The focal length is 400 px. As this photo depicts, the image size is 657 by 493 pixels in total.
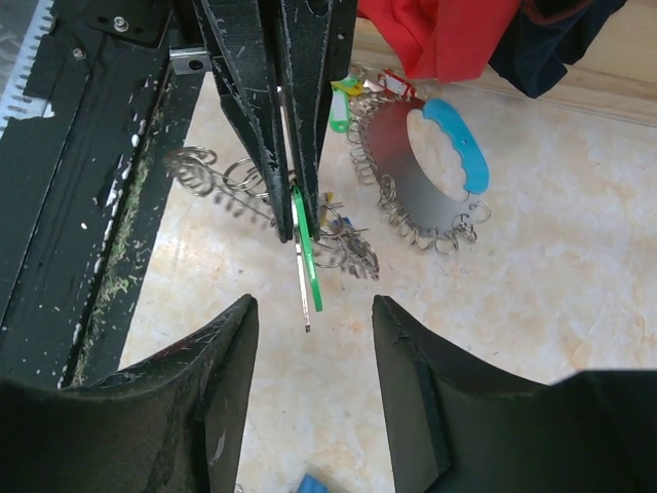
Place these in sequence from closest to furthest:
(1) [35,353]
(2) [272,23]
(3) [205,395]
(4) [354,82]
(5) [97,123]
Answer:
(3) [205,395] < (2) [272,23] < (1) [35,353] < (5) [97,123] < (4) [354,82]

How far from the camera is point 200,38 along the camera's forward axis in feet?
0.57

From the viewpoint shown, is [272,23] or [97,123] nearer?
[272,23]

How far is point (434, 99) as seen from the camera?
442 millimetres

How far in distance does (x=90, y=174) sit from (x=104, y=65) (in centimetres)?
11.1

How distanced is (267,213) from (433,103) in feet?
0.72

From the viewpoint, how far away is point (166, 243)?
383mm

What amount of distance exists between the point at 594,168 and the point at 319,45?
18.21 inches

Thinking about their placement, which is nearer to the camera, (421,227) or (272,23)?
(272,23)

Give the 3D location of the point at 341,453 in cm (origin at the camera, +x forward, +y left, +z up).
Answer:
(38.0, -1.2, -19.3)

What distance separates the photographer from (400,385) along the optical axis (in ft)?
0.31

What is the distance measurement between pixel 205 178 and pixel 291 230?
10.78 inches

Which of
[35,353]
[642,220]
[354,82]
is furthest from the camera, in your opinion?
[642,220]

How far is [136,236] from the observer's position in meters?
0.39

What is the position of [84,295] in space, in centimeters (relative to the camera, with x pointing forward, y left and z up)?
(36.4, 22.2, -4.1)

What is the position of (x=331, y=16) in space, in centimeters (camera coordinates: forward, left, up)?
(12.7, -0.1, 7.4)

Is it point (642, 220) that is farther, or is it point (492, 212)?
point (642, 220)

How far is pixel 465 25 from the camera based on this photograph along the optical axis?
1.025 feet

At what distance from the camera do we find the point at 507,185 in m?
0.45

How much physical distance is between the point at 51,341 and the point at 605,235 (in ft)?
1.90

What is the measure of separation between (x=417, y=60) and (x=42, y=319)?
42.6 cm

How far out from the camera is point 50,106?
0.38 meters

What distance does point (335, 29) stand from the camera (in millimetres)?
160
